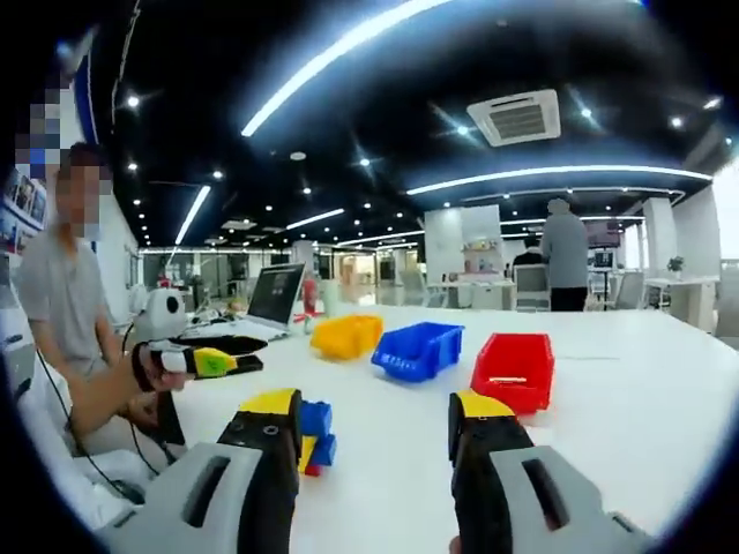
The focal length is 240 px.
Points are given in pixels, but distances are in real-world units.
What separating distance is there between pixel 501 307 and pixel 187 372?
3358mm

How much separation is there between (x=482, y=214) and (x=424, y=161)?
1.483 metres

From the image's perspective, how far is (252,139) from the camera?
2476 millimetres

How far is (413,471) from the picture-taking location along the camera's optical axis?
18.6 centimetres

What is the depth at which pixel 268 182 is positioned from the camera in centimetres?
376.6

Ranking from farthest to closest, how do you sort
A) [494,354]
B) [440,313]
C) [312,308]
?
[312,308] → [440,313] → [494,354]

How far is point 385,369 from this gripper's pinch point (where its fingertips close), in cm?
33.2

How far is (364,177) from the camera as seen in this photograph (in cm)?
389.9

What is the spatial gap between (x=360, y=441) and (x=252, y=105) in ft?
9.478

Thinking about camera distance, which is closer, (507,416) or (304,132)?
(507,416)

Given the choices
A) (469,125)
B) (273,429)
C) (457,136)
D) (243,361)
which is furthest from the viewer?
(457,136)

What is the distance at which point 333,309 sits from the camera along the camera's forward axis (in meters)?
1.095

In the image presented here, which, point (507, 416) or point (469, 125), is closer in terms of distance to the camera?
point (507, 416)

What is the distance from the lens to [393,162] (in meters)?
3.397

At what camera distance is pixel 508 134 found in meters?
2.060

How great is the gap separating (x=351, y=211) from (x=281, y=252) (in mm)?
1820

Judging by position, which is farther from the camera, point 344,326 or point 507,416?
point 344,326

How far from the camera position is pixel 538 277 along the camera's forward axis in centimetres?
220.6

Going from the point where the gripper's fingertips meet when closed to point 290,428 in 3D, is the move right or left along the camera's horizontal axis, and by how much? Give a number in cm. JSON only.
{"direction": "left", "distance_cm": 4.2}

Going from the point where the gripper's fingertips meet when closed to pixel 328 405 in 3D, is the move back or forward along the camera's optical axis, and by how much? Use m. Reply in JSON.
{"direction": "forward", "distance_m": 0.073}

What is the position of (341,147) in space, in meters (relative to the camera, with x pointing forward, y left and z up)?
(2.954, 0.451, 1.803)

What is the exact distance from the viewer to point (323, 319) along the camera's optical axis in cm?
105.7

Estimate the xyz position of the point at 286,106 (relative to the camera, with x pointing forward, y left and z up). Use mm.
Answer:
(2003, 935, 1849)

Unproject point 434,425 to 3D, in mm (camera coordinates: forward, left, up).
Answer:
(268, -78, -189)

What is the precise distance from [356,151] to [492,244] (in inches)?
104.80

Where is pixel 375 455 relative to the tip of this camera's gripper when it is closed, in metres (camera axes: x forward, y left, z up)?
(0.090, 0.010, -0.139)

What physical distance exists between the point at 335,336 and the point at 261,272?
2.055 feet
